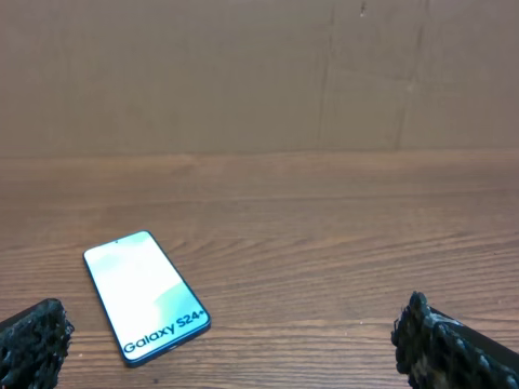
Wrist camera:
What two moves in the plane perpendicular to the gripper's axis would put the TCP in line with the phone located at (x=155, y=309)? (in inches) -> 3 in to the left, 6 in down.
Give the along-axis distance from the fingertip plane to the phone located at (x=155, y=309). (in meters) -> 0.16 m.
